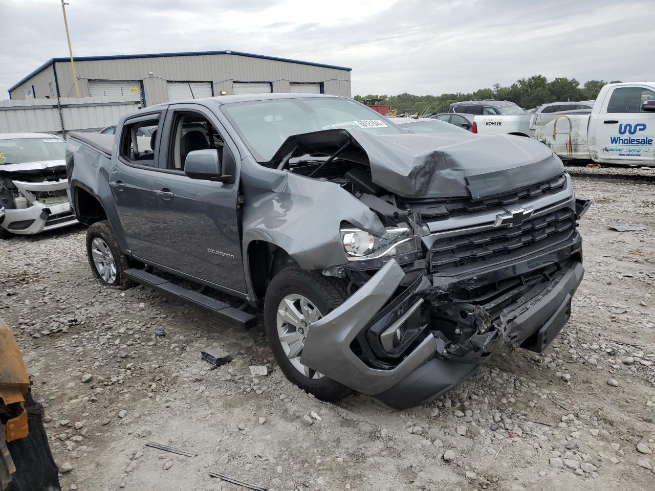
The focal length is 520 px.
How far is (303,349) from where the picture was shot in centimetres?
283

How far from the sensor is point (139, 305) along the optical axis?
5.23m

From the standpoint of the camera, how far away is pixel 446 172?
289 cm

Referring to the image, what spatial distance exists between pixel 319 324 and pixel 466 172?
119cm

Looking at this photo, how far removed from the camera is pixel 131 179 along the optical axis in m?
4.74

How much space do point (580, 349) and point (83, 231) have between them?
328 inches

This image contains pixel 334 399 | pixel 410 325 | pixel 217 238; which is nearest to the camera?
pixel 410 325

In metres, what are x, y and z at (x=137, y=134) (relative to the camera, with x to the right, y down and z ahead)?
(-1.95, -1.15, 5.35)

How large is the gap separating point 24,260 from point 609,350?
740cm

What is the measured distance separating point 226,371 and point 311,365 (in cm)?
117

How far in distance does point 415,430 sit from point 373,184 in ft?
4.67

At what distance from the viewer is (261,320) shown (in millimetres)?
3990

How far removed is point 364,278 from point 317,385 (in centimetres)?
82

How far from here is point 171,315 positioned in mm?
4949

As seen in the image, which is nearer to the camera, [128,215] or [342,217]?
[342,217]

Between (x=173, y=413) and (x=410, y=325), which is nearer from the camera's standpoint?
(x=410, y=325)

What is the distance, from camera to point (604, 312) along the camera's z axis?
14.2 feet

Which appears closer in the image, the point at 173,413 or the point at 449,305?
the point at 449,305

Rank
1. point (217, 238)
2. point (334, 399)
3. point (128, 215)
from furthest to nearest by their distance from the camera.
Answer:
point (128, 215), point (217, 238), point (334, 399)

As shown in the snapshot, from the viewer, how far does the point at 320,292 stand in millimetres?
2854

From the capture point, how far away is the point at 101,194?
534cm

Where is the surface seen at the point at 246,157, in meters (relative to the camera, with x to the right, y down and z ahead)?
(-0.55, -0.60, 3.53)

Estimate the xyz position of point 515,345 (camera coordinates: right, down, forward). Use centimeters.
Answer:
(109, 58, 302)
